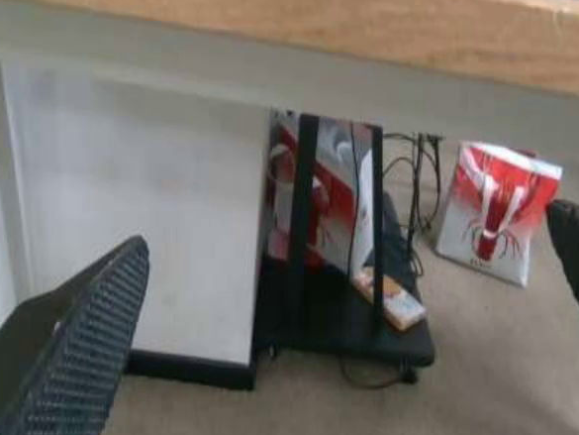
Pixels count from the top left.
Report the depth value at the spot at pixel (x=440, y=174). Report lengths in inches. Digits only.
77.8
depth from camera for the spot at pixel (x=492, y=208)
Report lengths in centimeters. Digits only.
143.0
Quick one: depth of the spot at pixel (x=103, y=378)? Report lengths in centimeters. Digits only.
9.6
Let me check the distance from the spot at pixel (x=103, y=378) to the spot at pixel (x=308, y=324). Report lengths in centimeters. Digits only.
102.9
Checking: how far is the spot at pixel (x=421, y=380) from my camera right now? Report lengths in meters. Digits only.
1.134
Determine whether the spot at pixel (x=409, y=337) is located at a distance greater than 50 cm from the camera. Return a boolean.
True
